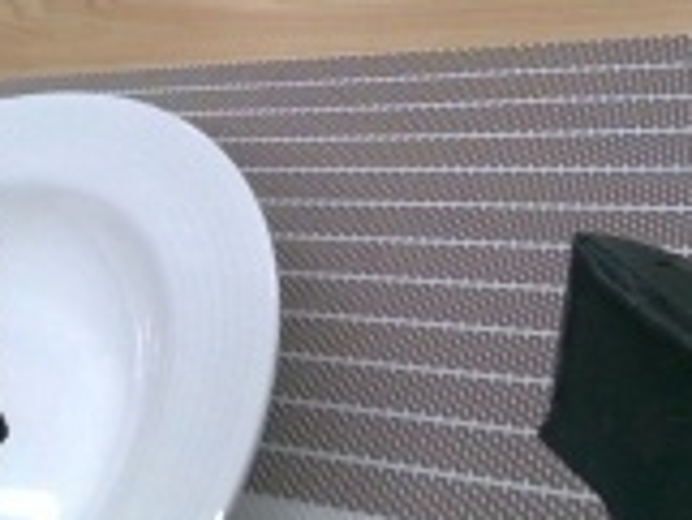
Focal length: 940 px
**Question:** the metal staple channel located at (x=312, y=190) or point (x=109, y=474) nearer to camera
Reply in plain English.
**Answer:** I can't see the metal staple channel here.

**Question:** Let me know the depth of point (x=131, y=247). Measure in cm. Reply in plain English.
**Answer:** The estimated depth of point (x=131, y=247) from the camera is 23.9 cm.

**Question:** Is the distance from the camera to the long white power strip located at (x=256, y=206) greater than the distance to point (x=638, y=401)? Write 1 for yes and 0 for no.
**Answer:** I'd need a view that shows the long white power strip, and this one doesn't.

